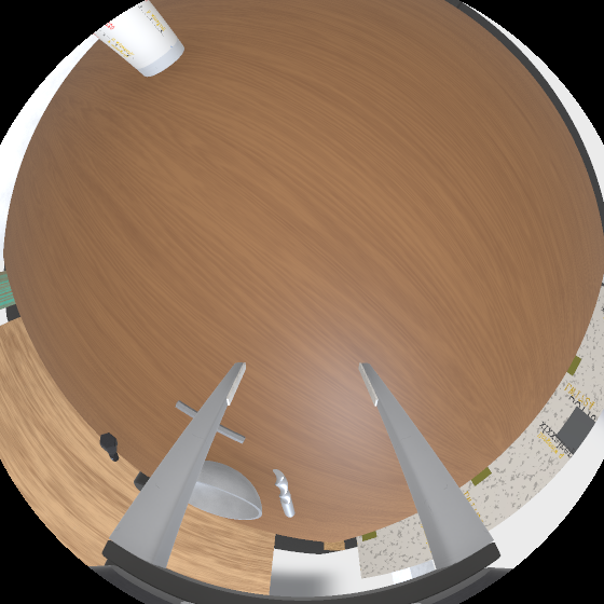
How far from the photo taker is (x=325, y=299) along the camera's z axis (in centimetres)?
11.3

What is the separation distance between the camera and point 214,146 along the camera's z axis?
9.2 cm

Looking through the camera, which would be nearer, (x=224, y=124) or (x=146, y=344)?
(x=224, y=124)

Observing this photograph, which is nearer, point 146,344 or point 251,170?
point 251,170

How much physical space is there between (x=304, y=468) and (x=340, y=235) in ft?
0.63

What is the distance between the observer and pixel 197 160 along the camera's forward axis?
0.09 metres

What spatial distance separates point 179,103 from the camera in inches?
3.20

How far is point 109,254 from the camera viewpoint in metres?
0.11

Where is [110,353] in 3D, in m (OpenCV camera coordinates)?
(-0.169, 0.045, 0.129)

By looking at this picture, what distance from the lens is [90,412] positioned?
16.0 cm

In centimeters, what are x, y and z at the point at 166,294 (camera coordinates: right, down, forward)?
(-8.5, -0.4, 11.5)

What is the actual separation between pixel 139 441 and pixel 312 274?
0.27 m

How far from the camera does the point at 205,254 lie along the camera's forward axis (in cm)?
10.8

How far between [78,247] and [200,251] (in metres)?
0.14

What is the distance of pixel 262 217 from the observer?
10.3 centimetres

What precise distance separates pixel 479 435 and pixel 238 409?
0.854 ft
